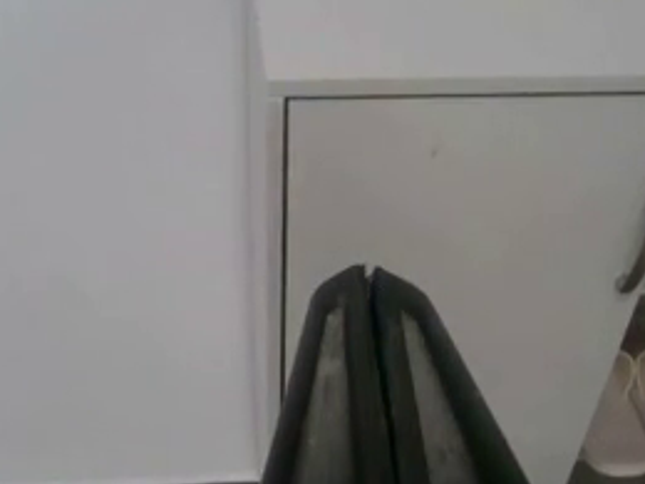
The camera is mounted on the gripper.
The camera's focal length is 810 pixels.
Could you estimate how far the spot at 73,167 is from the camera? I need it in centimeters. Answer in JSON.
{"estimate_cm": 86.6}
Give the 3D distance separating the spot at 13,363 and the spot at 73,167. I need it in centimeters. Answer in JSON.
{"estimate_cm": 30.5}
Now find how far the spot at 102,222 is from the spot at 172,177. I need it in centimeters. Answer in JSON.
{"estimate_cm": 9.8}
Depth to the spot at 102,222, please. I need it in centimeters. Answer in JSON.
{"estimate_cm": 90.9}
